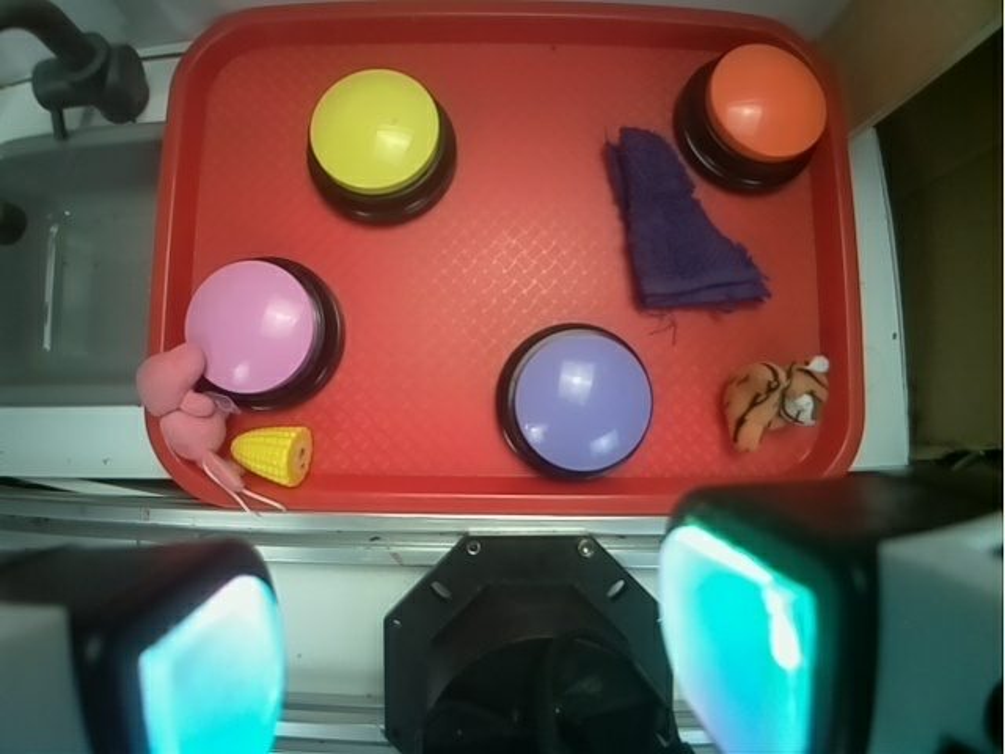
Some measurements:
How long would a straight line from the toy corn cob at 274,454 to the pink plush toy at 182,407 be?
5.2 centimetres
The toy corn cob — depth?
26.7 centimetres
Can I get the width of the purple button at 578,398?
7.9 centimetres
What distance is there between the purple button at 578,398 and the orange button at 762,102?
19.2 centimetres
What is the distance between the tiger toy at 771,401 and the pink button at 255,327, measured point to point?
26.9 centimetres
